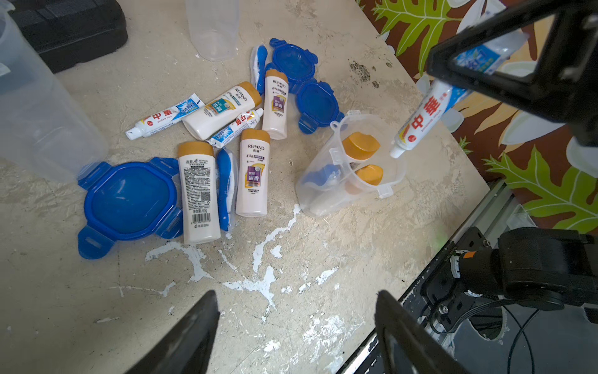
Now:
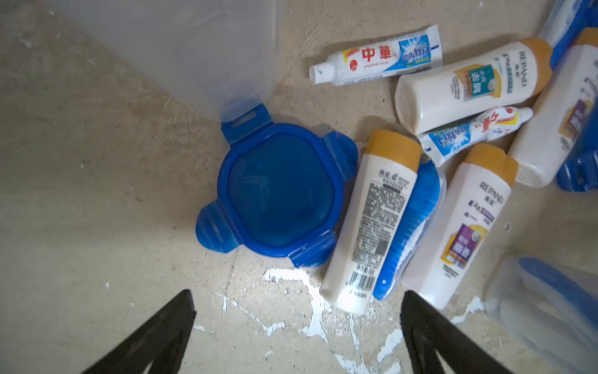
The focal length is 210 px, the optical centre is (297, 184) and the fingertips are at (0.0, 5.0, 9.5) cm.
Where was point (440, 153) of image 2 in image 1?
[219, 142]
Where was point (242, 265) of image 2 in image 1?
[126, 259]
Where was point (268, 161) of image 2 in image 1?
[117, 187]
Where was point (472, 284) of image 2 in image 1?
[288, 198]
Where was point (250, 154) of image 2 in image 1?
[103, 188]
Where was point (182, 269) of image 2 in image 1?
[75, 284]
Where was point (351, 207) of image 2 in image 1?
[181, 187]
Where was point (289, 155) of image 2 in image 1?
[131, 179]
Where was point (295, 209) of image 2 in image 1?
[147, 205]
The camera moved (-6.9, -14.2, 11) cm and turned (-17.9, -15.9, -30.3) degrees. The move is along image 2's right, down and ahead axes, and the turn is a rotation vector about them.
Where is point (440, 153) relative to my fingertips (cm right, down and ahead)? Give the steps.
In image 1: (219, 142)
Lens distortion: small
With the camera's turn undone = (219, 142) rotated by (17.9, 15.9, 30.3) degrees = (324, 50)
Shift in x = 324 − 440 = -116 px
Pixels from centre = 324 − 297 = 27 px
Depth = (focal length × move right − pixels from centre × move ahead) / shift = (210 × (-6.9) − 27 × 11) / (-116) = (-1449 − 297) / (-116) = -1746 / (-116) = 15.1 cm
Right of the camera = (x − centre x) × depth / focal length = (440 − 297) × 15.1 / 210 = 10.3 cm
Down from the camera = (y − centre y) × depth / focal length = (153 − 184) × 15.1 / 210 = -2.2 cm
From the fingertips = (right, down, depth) − fingertips = (10.3, -2.2, 15.1) − (0.0, 5.0, 9.5) = (10.3, -7.2, 5.6) cm
Between the fingers? no
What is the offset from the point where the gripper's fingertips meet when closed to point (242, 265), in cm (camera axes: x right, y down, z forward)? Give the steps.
In image 1: (126, 259)
Lens distortion: small
With the camera's turn undone = (126, 259) rotated by (17.9, 15.9, 30.3) degrees = (209, 121)
Shift in y = 121 − 265 = -144 px
Pixels from centre = 121 − 184 = -63 px
Depth = (focal length × move down − pixels from centre × move ahead) / shift = (210 × (-14.2) − (-63) × 11) / (-144) = (-2982 − (-693)) / (-144) = -2289 / (-144) = 15.9 cm
Right of the camera ≈ -4.1 cm
Down from the camera ≈ 5.7 cm
From the fingertips = (right, down, depth) − fingertips = (-4.1, 5.7, 15.9) − (0.0, 5.0, 9.5) = (-4.1, 0.7, 6.4) cm
Between the fingers? no
